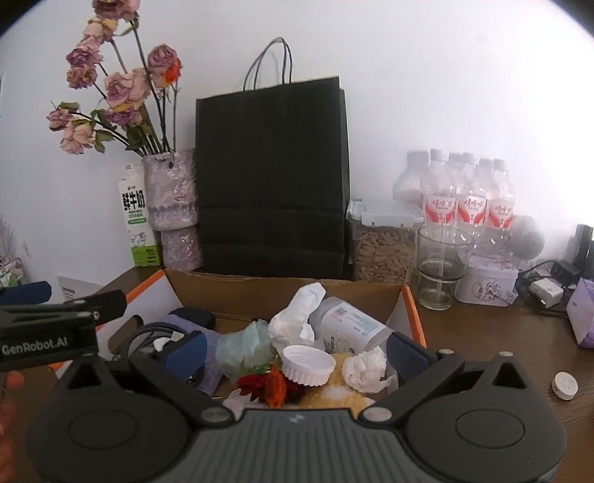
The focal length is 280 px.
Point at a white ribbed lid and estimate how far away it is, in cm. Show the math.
Pixel: (306, 364)
Endpoints: (281, 360), (332, 372)
Size in pixels = sqrt((332 - 281)^2 + (372 - 360)^2) = 52 px
Real size: about 3.9 cm
Depth = focal length * real size / size in pixels = 280 * 3.9 / 52 = 21.0 cm
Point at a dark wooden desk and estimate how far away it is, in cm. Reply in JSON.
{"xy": [494, 334], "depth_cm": 30.1}
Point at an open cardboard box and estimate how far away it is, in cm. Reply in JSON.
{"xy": [282, 294], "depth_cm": 33.9}
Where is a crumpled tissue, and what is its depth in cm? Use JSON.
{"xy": [366, 368], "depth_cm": 19.5}
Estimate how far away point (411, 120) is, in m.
0.407
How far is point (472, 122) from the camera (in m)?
0.372
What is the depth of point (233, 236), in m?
0.464
